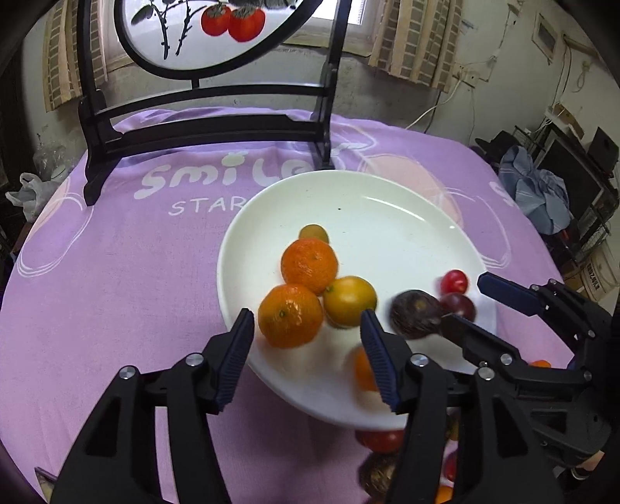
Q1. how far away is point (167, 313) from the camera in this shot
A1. The estimated depth of point (167, 313) from the camera is 6.5 in.

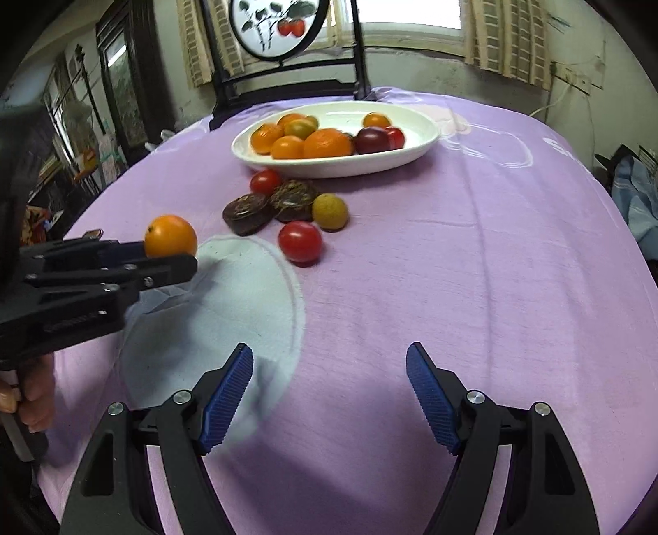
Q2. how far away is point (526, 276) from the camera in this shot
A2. The estimated depth of point (526, 276) from the camera is 5.5 in.

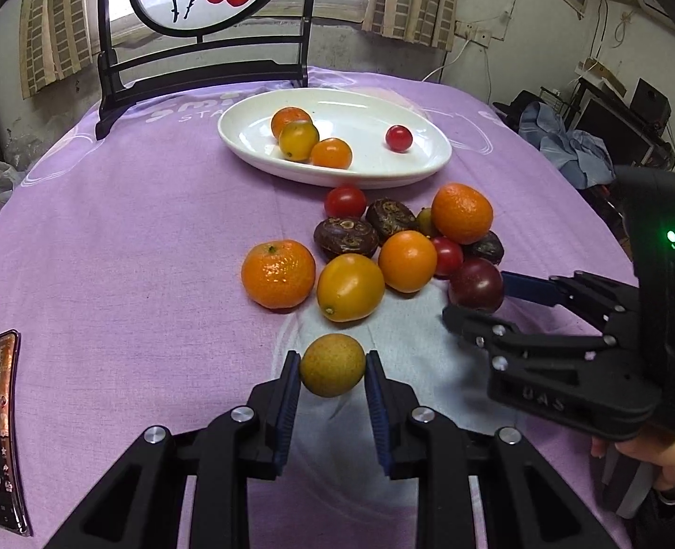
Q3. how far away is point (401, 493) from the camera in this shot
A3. The estimated depth of point (401, 493) from the camera is 4.4 in.

